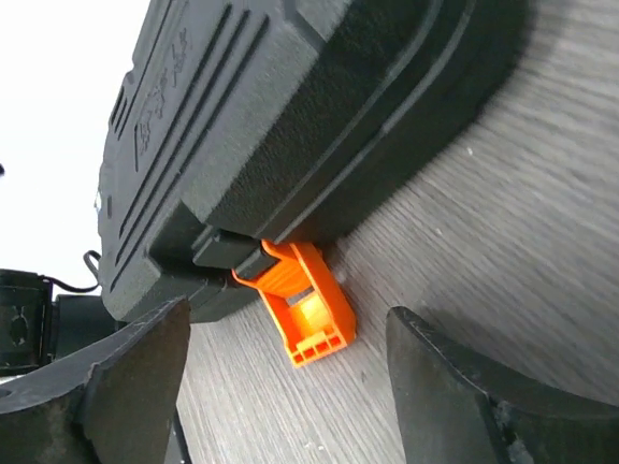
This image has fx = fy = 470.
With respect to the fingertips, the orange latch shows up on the right side of the frame.
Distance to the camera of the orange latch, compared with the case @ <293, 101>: farther.
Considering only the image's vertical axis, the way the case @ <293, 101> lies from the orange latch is up.
